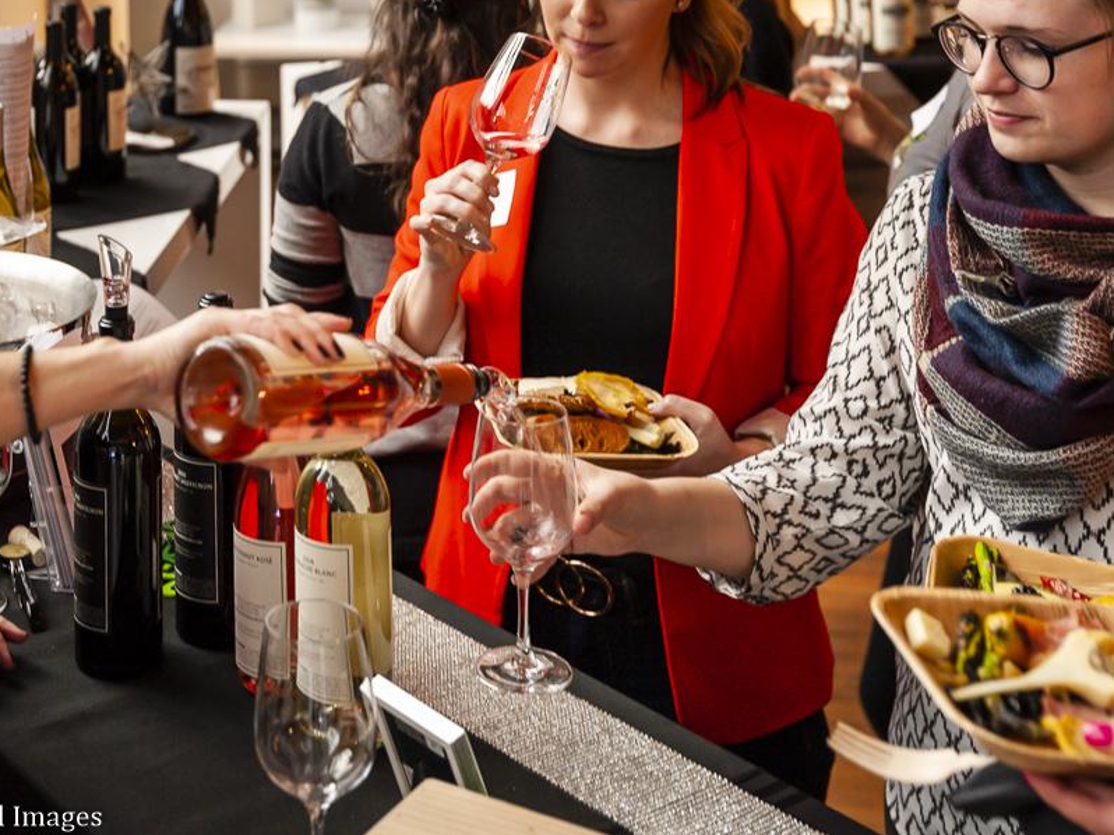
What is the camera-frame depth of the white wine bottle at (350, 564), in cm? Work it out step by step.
Opposite edges: (367, 454), (372, 671)
Actual size across the view ≈ 18.6 cm
Apparent size = √((372 - 367)² + (671 - 454)²) = 217 px
Focal length ≈ 1560 px
Depth = focal length · actual size / apparent size = 1560 · 18.6 / 217 = 133.7 cm
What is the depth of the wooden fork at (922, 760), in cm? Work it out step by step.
Opposite edges: (830, 732), (984, 767)
Actual size across the view ≈ 10.7 cm
Apparent size = √((984 - 830)² + (767 - 732)²) = 158 px
Depth = focal length · actual size / apparent size = 1560 · 10.7 / 158 = 105.6 cm
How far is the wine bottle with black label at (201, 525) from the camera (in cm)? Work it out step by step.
Opposite edges: (206, 456), (206, 650)
Actual size across the view ≈ 18.4 cm
Apparent size = 650 - 456 = 194 px
Depth = focal length · actual size / apparent size = 1560 · 18.4 / 194 = 148.0 cm
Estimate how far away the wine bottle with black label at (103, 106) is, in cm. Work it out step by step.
Opposite edges: (104, 6), (104, 184)
Actual size across the view ≈ 38.0 cm
Apparent size = 184 - 6 = 178 px
Depth = focal length · actual size / apparent size = 1560 · 38.0 / 178 = 333.0 cm
